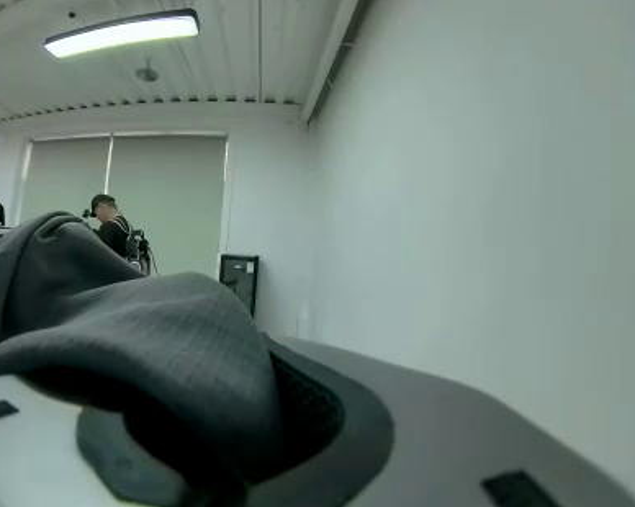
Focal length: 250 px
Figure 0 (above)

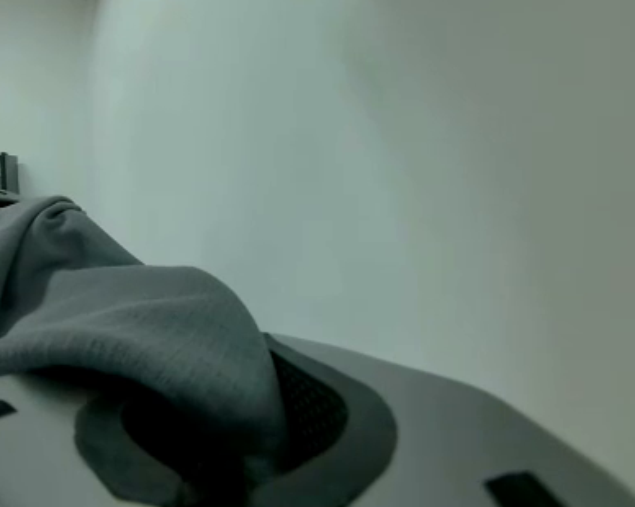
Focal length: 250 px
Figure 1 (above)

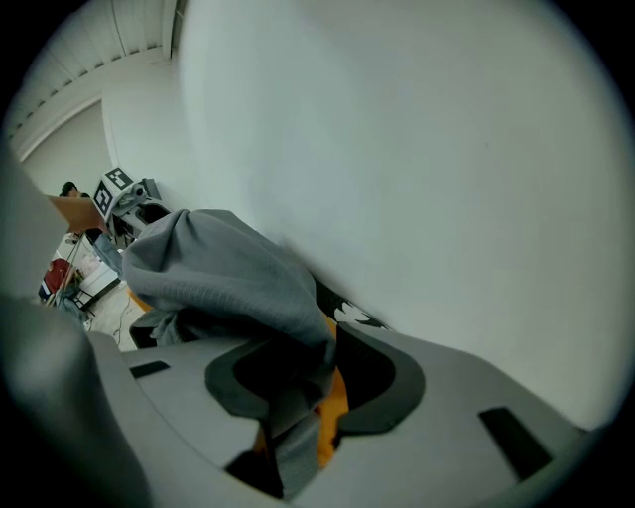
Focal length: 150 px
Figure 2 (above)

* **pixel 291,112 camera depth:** 0.24 m.
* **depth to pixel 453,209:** 0.15 m.
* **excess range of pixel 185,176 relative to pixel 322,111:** 1.25 m.
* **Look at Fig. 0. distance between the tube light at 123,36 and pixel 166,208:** 2.12 m.
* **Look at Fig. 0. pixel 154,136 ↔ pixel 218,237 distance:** 1.68 m.
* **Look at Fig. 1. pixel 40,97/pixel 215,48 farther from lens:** Pixel 40,97.
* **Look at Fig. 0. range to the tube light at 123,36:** 0.86 m.
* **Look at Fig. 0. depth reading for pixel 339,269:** 2.03 m.
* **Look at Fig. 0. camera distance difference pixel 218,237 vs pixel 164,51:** 1.36 m.
